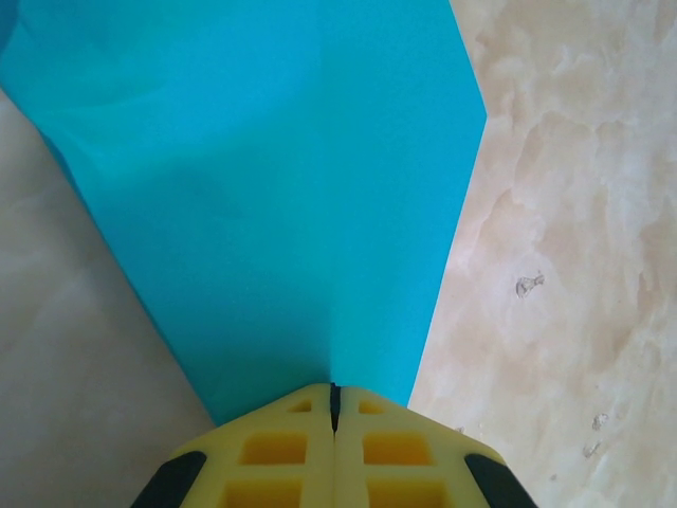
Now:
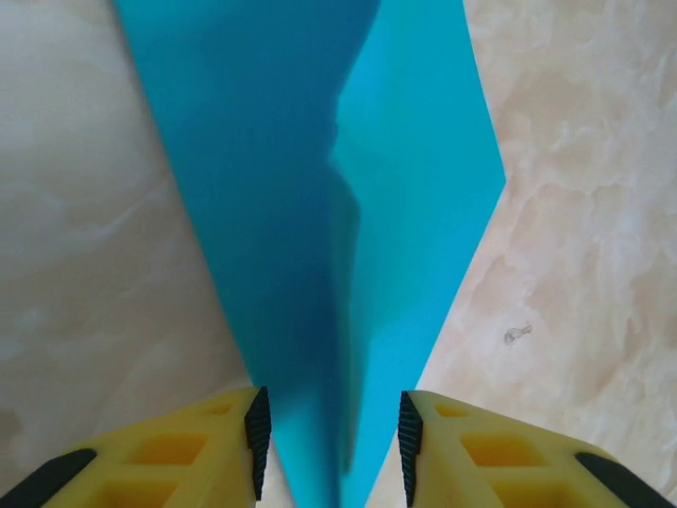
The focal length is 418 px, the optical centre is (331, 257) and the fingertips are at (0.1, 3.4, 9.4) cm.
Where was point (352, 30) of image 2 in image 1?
out of view
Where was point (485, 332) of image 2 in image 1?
[494, 281]
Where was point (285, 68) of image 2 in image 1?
out of view
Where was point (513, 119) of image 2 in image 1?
[511, 32]
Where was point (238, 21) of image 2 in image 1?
out of view
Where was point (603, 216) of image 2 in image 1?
[608, 156]
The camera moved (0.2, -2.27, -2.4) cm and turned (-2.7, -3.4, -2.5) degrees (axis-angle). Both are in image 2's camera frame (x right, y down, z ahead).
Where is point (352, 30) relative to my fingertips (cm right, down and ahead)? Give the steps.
Same point in image 1: out of view, so can't triangulate
Depth ≈ 10.9 cm
Right of the camera = (x - centre x) · depth / focal length = (352 - 331) · 10.9 / 418 = 0.5 cm
Down from the camera = (y - centre y) · depth / focal length = (30 - 257) · 10.9 / 418 = -5.9 cm
Offset = (right, down, depth) - fingertips = (0.5, -5.9, 10.9) - (0.1, 3.4, 9.4) = (0.4, -9.3, 1.5) cm
Between the fingers? no
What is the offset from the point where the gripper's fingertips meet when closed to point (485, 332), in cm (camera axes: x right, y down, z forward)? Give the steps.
Same point in image 1: (494, 281)
Lens distortion: small
With the camera's turn undone = (494, 281) rotated by (2.7, 3.4, 2.5) degrees = (522, 269)
Shift in y = 269 - 332 = -63 px
Pixels from centre = 269 - 257 = 12 px
Depth = (focal length · move down - pixels from centre · move ahead) / shift = (418 · (-2.27) - 12 · (-2.4)) / (-63) = (-948.86 - (-28.8)) / (-63) = -920.06 / (-63) = 14.6 cm
Right of the camera = (x - centre x) · depth / focal length = (485 - 331) · 14.6 / 418 = 5.4 cm
Down from the camera = (y - centre y) · depth / focal length = (332 - 257) · 14.6 / 418 = 2.6 cm
Offset = (right, down, depth) - fingertips = (5.4, 2.6, 14.6) - (0.1, 3.4, 9.4) = (5.3, -0.8, 5.2) cm
Between the fingers? no
